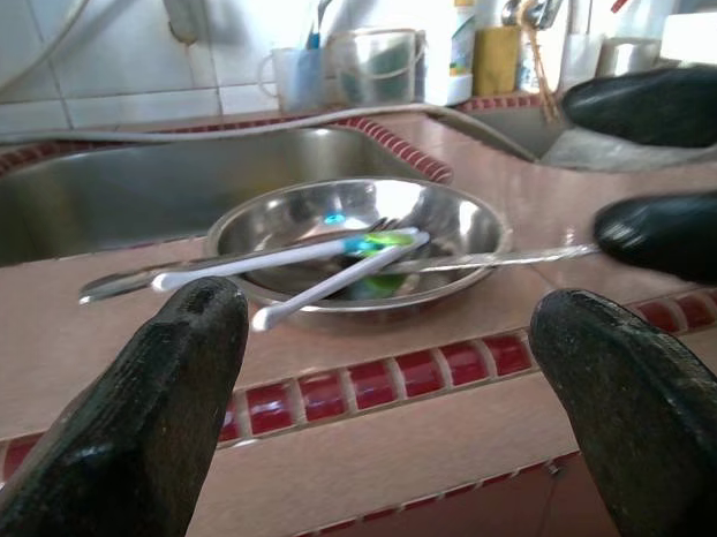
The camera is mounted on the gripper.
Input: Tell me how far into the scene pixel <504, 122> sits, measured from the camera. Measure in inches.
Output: It's roughly 26.7 in from the lens.
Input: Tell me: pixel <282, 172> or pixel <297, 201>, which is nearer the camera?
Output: Pixel <297, 201>.
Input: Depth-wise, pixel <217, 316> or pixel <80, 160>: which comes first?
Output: Pretty sure it's pixel <217, 316>.
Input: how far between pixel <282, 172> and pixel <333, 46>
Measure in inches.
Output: About 6.6 in apart.
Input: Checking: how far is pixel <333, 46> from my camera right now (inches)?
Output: I'd estimate 22.7 in.
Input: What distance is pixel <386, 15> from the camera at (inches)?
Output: About 25.7 in from the camera.
